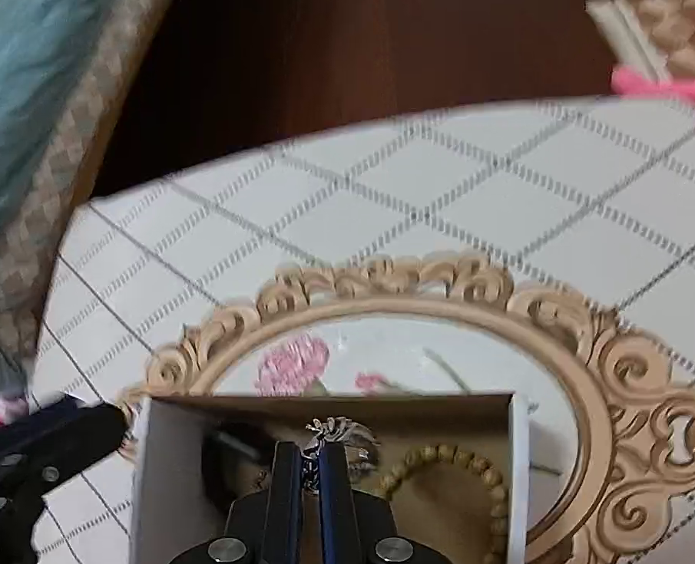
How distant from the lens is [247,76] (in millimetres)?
1103

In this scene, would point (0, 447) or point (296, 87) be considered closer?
point (0, 447)

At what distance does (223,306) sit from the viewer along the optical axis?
1.011ft

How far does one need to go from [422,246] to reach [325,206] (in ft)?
0.24

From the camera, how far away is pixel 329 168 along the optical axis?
32.1 cm

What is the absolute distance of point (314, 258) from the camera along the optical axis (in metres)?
0.30

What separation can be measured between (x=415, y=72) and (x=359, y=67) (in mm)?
135

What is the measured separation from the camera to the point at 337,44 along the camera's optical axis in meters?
1.04

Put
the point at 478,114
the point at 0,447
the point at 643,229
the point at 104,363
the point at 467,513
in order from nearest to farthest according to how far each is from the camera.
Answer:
1. the point at 0,447
2. the point at 467,513
3. the point at 643,229
4. the point at 478,114
5. the point at 104,363

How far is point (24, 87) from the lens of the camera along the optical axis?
18.36 inches

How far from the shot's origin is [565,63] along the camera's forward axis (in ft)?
2.68

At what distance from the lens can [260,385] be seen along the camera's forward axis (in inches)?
10.87

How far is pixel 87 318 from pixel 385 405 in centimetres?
28.7

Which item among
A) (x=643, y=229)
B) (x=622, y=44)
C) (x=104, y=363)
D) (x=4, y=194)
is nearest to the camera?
(x=643, y=229)

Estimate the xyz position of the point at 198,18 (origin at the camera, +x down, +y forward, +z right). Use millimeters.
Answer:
(-888, 1341, -466)

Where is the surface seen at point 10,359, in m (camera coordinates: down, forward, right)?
(0.076, 0.420, -0.369)

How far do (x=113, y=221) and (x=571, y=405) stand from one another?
38.7cm

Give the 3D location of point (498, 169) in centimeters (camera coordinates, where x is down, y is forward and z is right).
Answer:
(-7.0, 27.7, 9.3)

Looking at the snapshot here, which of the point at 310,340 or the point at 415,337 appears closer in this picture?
the point at 415,337

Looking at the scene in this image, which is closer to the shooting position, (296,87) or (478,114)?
(478,114)

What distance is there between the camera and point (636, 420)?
0.650 feet

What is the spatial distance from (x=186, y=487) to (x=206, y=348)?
3.88 inches

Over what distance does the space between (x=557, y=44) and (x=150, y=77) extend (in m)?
1.14
